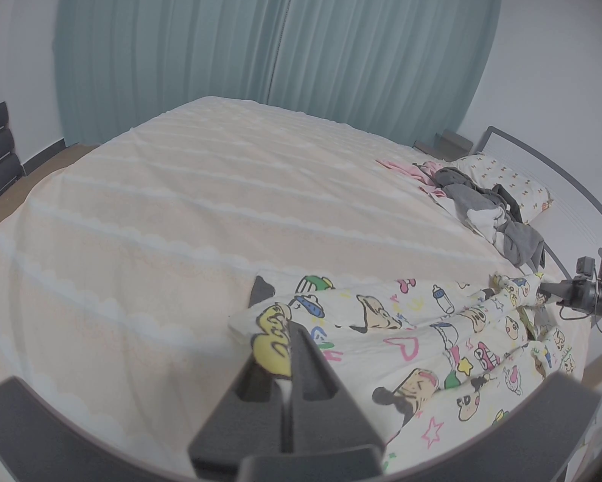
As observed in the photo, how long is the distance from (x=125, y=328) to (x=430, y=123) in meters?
2.052

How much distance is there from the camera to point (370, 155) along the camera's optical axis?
0.597m

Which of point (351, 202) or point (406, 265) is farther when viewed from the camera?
point (351, 202)

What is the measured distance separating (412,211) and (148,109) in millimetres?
1598

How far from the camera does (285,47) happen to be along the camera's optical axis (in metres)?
0.828

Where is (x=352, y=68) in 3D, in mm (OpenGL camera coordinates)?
(359, 1102, -973)

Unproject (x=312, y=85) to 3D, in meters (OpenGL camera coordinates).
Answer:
(0.093, 0.984, -1.031)

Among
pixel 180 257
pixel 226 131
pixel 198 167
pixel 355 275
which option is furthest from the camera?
pixel 226 131

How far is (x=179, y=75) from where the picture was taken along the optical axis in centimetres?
82.4

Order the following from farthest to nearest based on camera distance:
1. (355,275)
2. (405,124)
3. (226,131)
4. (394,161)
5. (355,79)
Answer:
(405,124) > (355,79) > (394,161) > (226,131) > (355,275)

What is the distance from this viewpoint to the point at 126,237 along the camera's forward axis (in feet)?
0.496

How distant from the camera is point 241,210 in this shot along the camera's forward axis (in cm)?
23.0

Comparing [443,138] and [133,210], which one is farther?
[443,138]

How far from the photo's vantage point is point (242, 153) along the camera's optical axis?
350mm

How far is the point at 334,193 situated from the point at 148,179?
293mm

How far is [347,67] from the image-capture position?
3.166ft

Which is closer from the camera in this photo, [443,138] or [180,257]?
[180,257]

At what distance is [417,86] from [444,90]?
298 millimetres

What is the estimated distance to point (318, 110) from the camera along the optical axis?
115.9 centimetres

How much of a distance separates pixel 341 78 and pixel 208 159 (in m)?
1.237

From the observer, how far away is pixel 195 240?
7.02 inches

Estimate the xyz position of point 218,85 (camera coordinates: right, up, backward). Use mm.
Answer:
(-502, 958, -925)

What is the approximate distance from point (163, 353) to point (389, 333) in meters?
0.156
